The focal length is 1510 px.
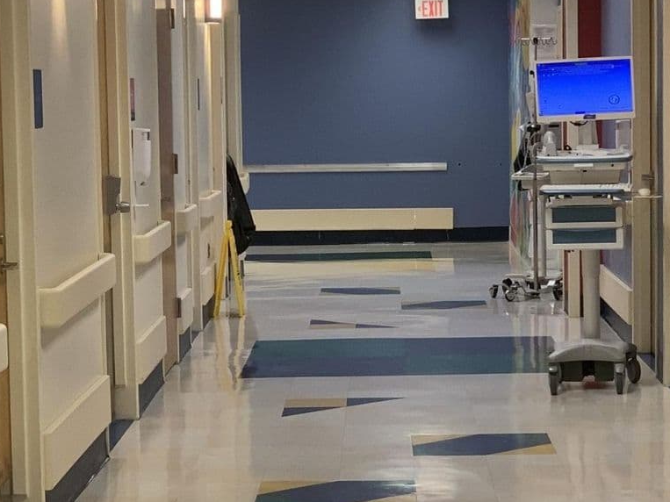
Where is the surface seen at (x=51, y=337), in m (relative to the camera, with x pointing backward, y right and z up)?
(-6.04, -1.12, -0.34)

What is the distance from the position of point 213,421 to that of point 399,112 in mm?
10328

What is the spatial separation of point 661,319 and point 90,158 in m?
3.62

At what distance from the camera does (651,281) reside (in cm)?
932

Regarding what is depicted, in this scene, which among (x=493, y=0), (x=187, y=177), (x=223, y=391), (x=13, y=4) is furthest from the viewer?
(x=493, y=0)

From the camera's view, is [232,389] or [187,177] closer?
[232,389]

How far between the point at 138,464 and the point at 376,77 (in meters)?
11.3

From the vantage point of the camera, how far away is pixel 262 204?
1775cm

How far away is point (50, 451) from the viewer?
5743mm

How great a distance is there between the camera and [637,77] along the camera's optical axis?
944 cm

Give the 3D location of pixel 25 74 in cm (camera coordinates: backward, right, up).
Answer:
(-555, -113, 64)

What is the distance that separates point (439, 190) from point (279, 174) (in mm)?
1883

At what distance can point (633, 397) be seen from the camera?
8.15 meters

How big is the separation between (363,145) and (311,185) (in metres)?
0.77

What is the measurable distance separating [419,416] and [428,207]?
33.3 feet

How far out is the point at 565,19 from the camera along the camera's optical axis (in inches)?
445

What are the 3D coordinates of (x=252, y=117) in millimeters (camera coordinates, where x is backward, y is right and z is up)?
(-17640, -957, 1555)

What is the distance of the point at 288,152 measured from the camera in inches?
698

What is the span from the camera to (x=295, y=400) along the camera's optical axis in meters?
8.25

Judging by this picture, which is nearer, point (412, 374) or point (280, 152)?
point (412, 374)

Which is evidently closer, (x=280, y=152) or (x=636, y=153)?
(x=636, y=153)

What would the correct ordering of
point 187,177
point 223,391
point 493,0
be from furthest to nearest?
point 493,0, point 187,177, point 223,391

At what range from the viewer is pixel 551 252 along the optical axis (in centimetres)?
1439
